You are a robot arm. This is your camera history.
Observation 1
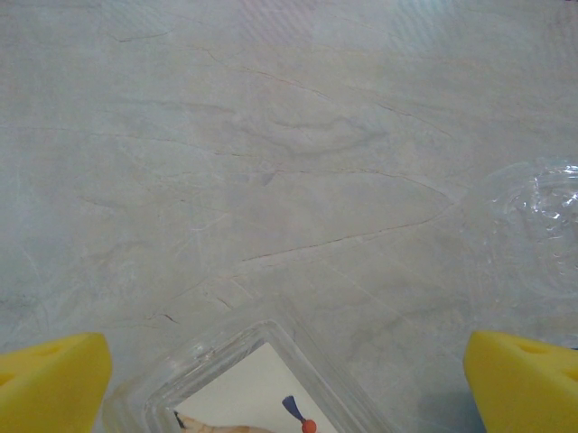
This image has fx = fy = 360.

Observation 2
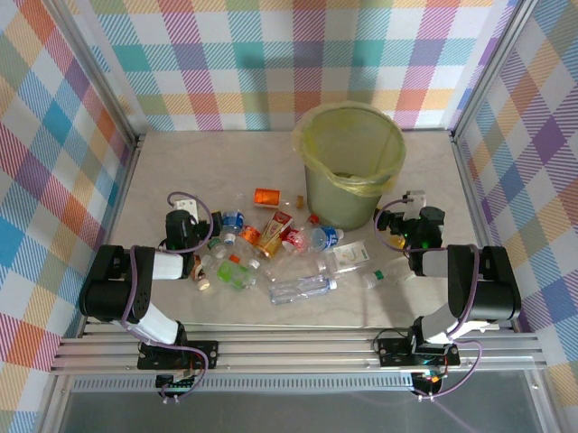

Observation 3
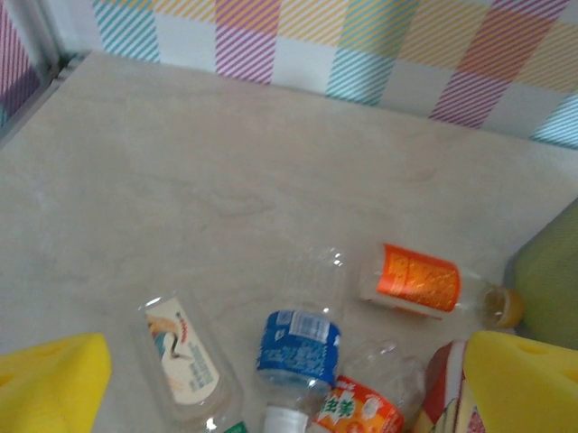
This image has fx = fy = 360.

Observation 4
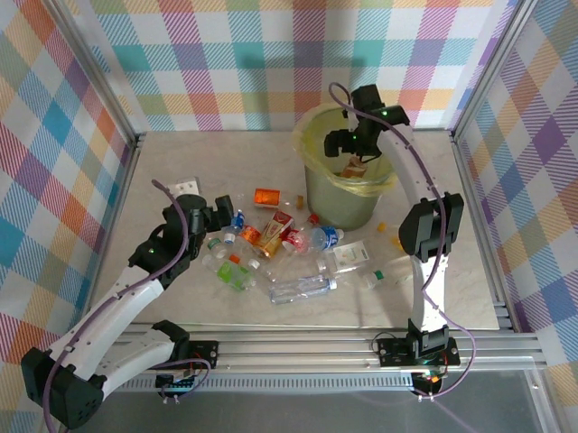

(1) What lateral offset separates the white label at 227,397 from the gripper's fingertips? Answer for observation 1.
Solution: Left 1.3 cm.
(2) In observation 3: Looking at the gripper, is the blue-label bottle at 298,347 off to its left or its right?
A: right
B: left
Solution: A
